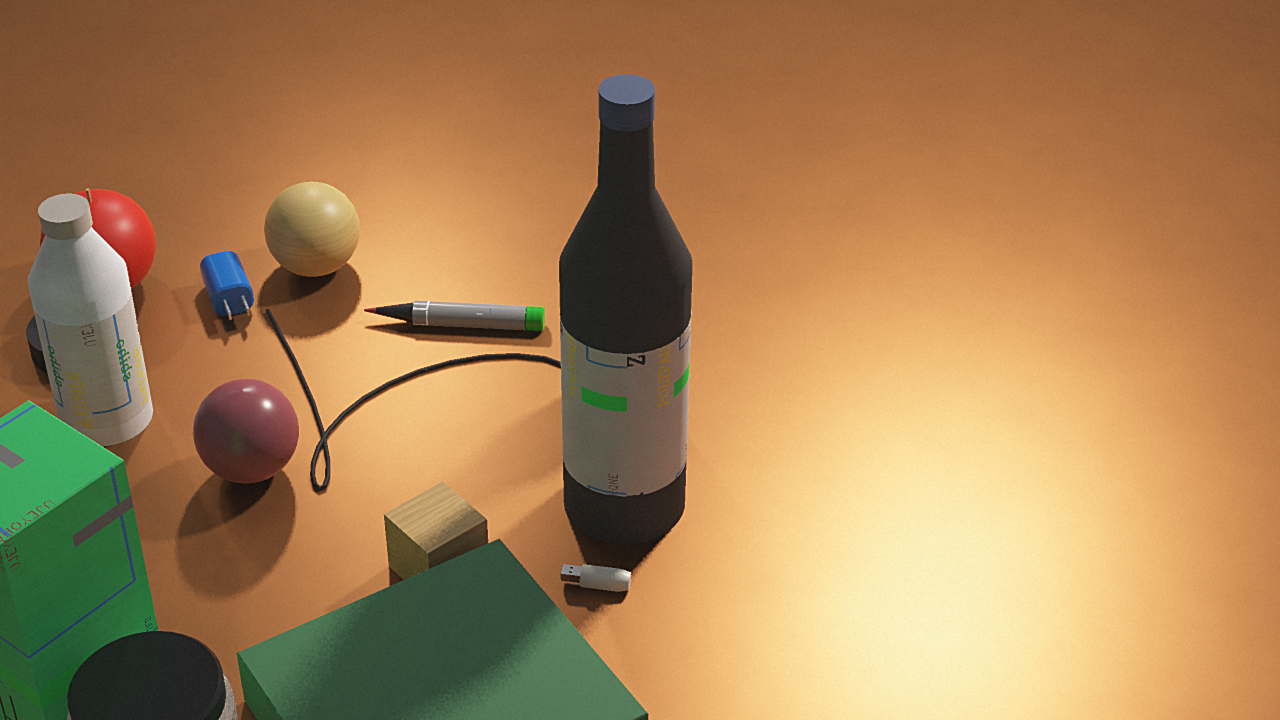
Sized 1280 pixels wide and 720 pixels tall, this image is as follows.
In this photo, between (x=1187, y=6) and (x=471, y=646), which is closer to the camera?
(x=471, y=646)

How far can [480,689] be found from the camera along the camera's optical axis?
111.9 cm

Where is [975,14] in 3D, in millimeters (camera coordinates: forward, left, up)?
(1762, -286, 294)

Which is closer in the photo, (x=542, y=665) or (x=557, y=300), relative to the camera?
(x=542, y=665)

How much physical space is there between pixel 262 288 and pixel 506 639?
1.375 feet

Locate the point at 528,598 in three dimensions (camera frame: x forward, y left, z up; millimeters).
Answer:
(1171, 63, -135)

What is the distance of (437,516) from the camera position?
1218mm

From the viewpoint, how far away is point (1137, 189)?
156.2cm

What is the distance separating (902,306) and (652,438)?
0.306 metres

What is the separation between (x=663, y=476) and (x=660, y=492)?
1.2 cm

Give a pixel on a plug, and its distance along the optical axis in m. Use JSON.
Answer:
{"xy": [227, 283], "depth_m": 1.420}

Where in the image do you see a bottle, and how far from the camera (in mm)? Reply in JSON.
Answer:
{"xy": [88, 326], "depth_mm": 1267}

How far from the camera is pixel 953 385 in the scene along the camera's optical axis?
1.382m

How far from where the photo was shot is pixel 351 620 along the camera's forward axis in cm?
115.7

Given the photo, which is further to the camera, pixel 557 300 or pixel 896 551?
pixel 557 300

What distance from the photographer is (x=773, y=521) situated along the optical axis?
50.37 inches

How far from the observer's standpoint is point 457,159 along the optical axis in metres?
1.585

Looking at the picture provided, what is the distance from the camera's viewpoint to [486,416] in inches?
53.29

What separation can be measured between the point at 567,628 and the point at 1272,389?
0.532m
